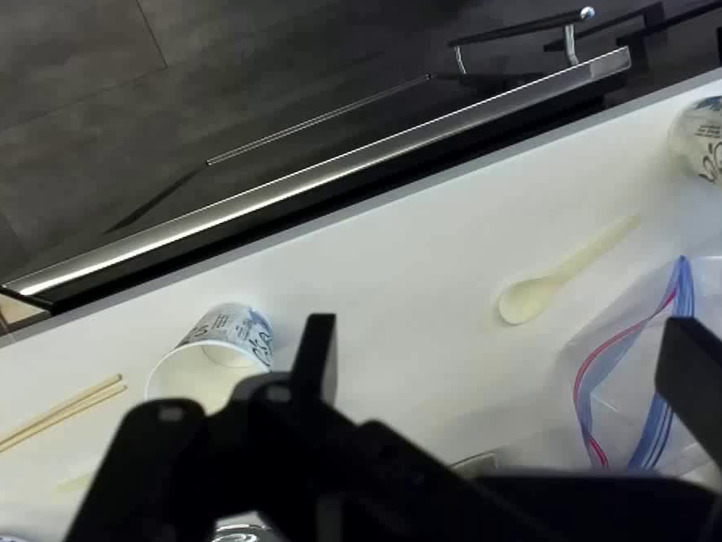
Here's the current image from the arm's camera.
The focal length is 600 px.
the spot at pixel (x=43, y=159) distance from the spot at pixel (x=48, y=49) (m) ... 0.23
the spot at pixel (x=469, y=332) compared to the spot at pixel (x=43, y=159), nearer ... spot at pixel (x=469, y=332)
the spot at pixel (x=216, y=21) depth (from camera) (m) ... 1.28
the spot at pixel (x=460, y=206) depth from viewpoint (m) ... 0.49
